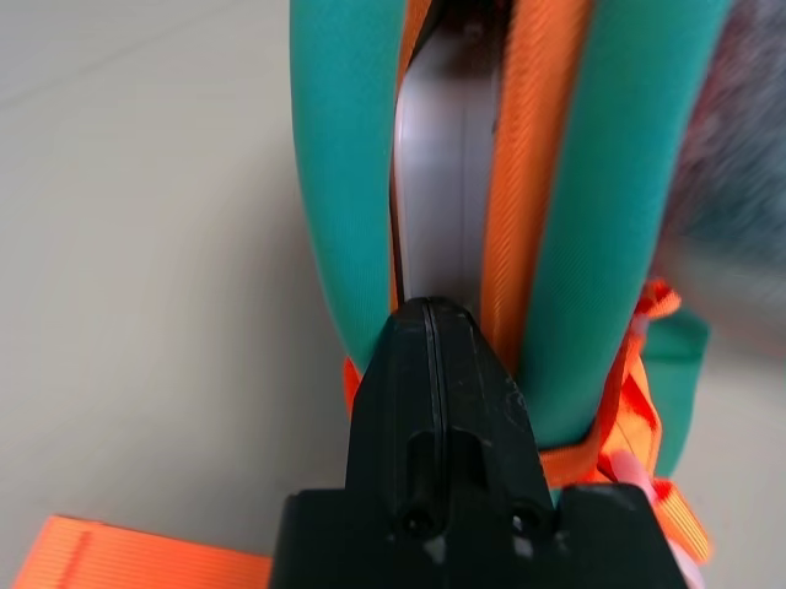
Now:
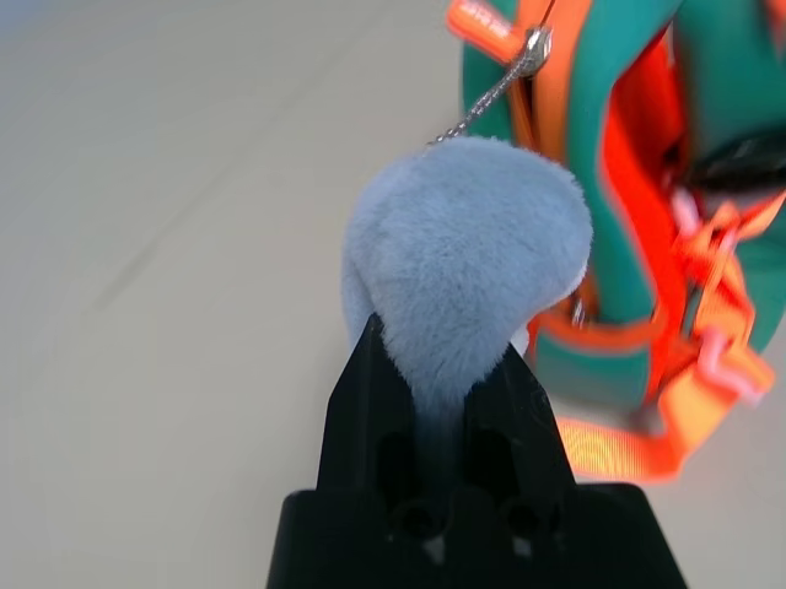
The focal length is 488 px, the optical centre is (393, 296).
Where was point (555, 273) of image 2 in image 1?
moved
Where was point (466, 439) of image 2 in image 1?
on the gripper
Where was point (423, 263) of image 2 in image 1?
out of view
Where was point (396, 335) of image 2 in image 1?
moved
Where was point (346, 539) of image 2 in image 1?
on the gripper
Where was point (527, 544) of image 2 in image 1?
on the gripper
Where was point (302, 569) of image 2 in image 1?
on the gripper
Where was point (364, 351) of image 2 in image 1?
on the gripper
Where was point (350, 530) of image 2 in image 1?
on the gripper
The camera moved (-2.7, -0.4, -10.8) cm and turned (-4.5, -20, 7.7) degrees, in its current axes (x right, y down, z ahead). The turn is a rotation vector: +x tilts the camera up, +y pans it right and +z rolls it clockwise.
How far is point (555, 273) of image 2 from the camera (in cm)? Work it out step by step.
Match in image 1: it moved, so can't triangulate
Depth by eye ≈ 10.1 cm
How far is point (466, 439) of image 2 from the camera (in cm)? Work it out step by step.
Match in image 1: it moves with the camera, so can't triangulate
Depth by eye ≈ 8.8 cm
